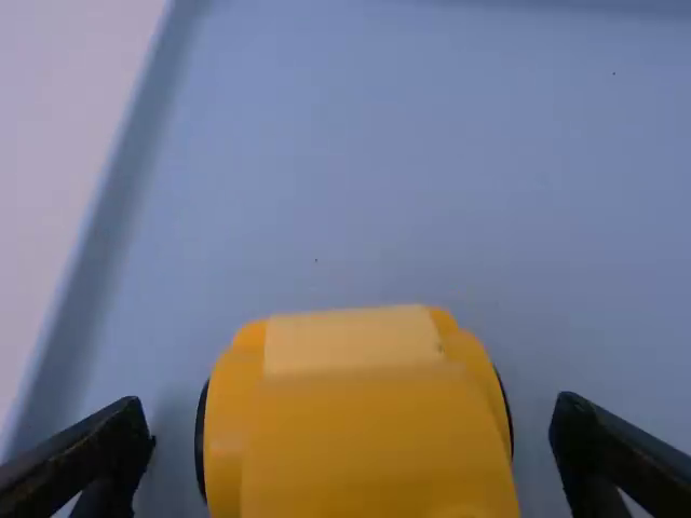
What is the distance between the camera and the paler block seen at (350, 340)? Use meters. The picture puts the paler block seen at (350, 340) at a depth of 0.082 m.
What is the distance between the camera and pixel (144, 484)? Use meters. The picture puts pixel (144, 484) at a depth of 0.101 m.
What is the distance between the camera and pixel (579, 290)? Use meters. The picture puts pixel (579, 290) at a depth of 0.123 m.
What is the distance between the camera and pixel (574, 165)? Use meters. The picture puts pixel (574, 165) at a depth of 0.141 m.
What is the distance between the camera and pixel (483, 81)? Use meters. The picture puts pixel (483, 81) at a depth of 0.156 m.
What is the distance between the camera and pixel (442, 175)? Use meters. The picture puts pixel (442, 175) at a depth of 0.138 m.
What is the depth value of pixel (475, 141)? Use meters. In camera coordinates, pixel (475, 141) has a depth of 0.144 m.
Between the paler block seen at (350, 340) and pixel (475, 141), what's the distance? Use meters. The distance from the paler block seen at (350, 340) to pixel (475, 141) is 0.095 m.
